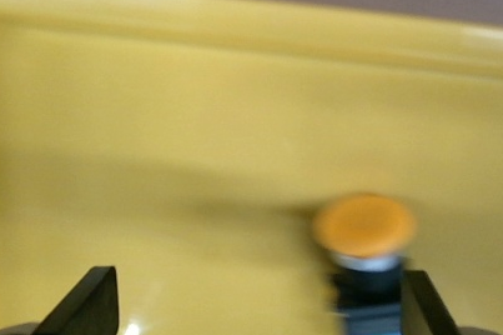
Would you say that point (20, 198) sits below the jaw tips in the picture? No.
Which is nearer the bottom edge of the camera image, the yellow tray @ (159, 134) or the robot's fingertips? The robot's fingertips.
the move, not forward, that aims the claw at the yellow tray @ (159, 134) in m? Left 0.050 m, up 0.041 m.
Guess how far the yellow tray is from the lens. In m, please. Approx. 0.216 m.
